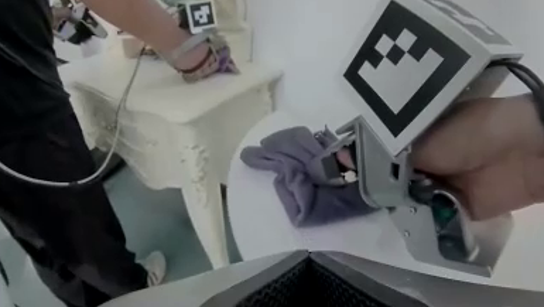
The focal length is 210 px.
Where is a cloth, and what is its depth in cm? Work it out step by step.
Location: (287, 152)
Edges: (272, 133), (333, 221)
Apparent size = sqrt((333 - 272)**2 + (221 - 133)**2) = 107 px
Actual size ~ 11.4 cm
Distance from the camera = focal length * actual size / apparent size = 210 * 11.4 / 107 = 22.4 cm
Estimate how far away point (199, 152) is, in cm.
40.9
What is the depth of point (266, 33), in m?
0.651
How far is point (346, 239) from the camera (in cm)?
17.9
